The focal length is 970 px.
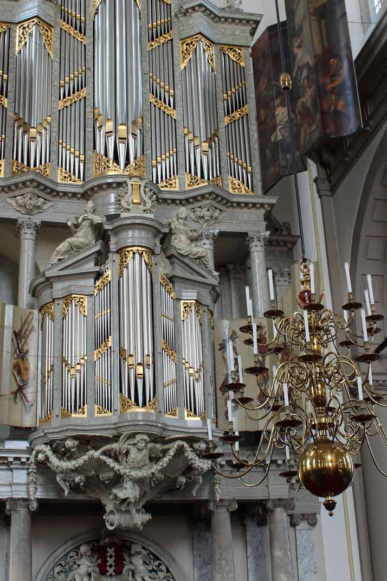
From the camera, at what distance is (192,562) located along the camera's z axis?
487 inches

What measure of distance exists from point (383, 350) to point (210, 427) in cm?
660

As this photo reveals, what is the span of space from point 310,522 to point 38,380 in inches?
158

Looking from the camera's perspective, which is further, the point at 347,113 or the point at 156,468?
the point at 347,113

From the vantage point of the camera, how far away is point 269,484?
12.0 m

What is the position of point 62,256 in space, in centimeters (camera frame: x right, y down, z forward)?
(-163, -43, 1205)

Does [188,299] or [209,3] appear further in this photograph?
[209,3]

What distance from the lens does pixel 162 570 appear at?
1226 centimetres

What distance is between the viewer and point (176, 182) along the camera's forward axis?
13353mm

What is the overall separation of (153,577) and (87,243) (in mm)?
4268

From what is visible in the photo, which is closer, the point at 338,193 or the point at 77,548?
the point at 77,548

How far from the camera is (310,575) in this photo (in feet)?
40.3

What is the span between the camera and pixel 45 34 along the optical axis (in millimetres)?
13857

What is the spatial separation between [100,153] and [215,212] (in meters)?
1.76

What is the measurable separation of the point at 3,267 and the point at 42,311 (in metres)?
2.00

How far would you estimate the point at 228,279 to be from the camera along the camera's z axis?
559 inches

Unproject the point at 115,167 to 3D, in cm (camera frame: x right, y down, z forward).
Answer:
(-106, -166, 1304)

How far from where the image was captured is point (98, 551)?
12075mm

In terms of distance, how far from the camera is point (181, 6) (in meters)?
14.6

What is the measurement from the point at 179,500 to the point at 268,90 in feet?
20.6

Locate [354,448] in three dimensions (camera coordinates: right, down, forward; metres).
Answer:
(1.46, 1.43, 8.79)
